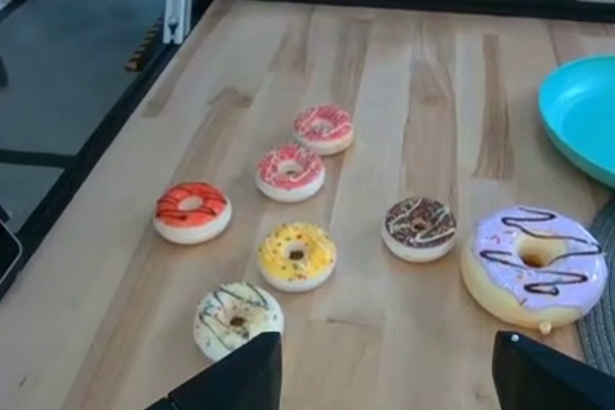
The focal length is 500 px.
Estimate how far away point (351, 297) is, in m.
0.304
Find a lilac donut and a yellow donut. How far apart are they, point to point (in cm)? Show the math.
Lilac donut: pixel (532, 266), depth: about 30.4 cm
Yellow donut: pixel (297, 252), depth: about 31.3 cm
Offset across the image: about 14.4 cm
Depth offset = 31.3 - 30.4 = 0.9 cm
Straight-line distance = sqrt(offset across the image^2 + depth offset^2) = sqrt(14.4^2 + 0.9^2) = 14.4 cm
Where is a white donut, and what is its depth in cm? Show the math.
Location: (239, 312)
Opposite edges: (193, 334), (273, 298)
Apparent size = sqrt((273 - 193)^2 + (334 - 298)^2) = 88 px
Real size: about 4.6 cm
Depth = focal length * real size / apparent size = 500 * 4.6 / 88 = 26.1 cm
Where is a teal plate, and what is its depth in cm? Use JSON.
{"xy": [611, 97], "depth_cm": 43.8}
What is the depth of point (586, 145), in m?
0.395
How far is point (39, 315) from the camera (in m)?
0.293
